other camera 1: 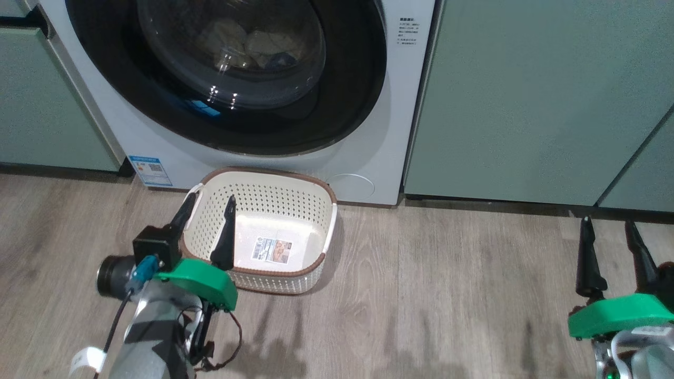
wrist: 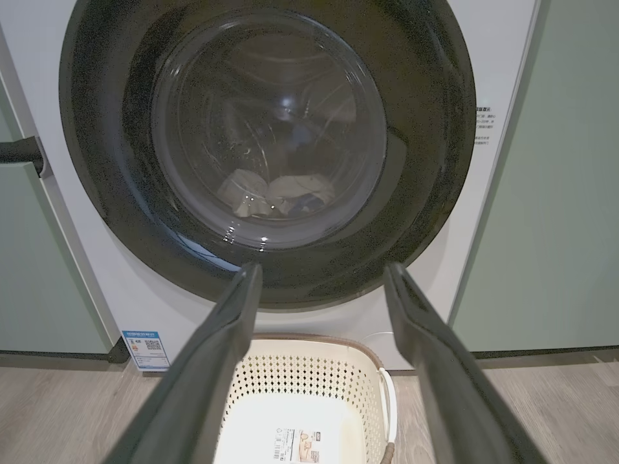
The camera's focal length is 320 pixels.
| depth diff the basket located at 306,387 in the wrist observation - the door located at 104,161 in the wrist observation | 22.1 cm |
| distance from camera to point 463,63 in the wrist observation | 31.3 cm |
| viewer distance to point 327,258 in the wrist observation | 46.0 cm |
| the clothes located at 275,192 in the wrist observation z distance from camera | 46.6 cm |
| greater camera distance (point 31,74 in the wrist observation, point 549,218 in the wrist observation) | Point 549,218 in the wrist observation |
